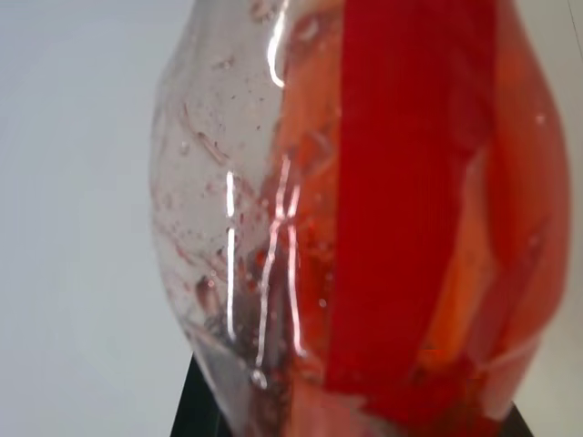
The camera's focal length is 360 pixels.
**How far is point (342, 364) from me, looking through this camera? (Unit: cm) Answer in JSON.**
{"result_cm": 7.4}

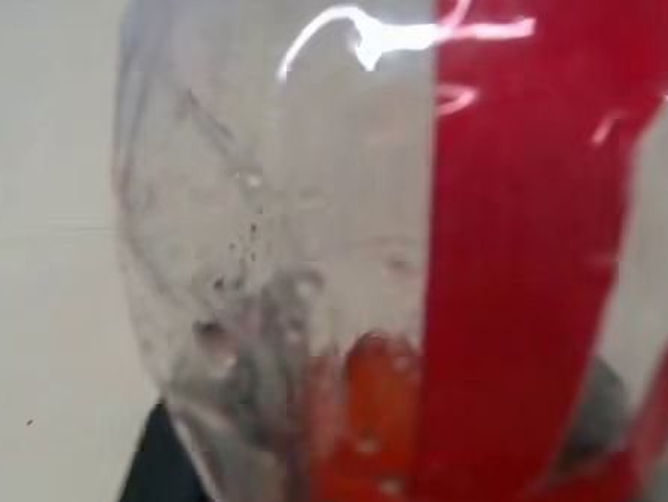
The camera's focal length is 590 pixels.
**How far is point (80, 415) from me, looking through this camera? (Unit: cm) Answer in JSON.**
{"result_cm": 19.2}

